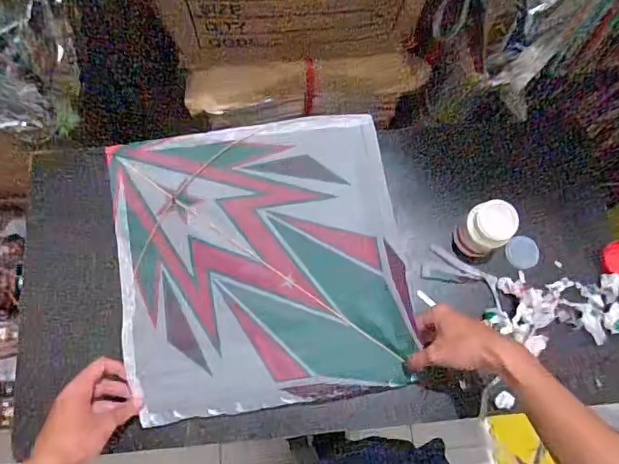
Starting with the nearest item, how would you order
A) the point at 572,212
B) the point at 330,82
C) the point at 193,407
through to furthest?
the point at 193,407 → the point at 572,212 → the point at 330,82

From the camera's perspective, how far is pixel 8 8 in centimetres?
56.2

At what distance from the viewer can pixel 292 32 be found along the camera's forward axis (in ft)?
2.615

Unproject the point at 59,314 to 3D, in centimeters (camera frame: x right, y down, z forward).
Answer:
(-47.9, 15.7, 92.5)

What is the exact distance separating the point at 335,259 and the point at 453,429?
0.872 m

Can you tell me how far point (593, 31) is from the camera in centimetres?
67.2

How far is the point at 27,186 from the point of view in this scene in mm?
897

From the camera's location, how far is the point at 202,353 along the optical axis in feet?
1.895

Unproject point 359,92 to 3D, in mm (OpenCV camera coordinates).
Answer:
(89, -250, 866)

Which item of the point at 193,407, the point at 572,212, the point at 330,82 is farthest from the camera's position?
the point at 330,82

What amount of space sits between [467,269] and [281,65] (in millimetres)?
462

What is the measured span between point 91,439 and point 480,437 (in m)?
1.039

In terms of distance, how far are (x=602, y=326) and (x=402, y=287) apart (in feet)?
0.888

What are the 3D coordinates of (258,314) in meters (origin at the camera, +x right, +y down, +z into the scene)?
(-0.062, 0.100, 0.591)

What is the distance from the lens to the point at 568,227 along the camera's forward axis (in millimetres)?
743

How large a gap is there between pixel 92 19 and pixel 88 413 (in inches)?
23.76

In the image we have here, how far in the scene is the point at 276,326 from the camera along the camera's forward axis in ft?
1.943

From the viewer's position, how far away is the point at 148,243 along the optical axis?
56.5 cm

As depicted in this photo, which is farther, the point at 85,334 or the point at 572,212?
the point at 85,334

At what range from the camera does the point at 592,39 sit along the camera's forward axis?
26.87 inches

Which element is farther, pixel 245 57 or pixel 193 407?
pixel 245 57

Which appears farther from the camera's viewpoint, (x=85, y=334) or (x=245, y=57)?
(x=85, y=334)

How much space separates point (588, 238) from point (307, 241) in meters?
0.430
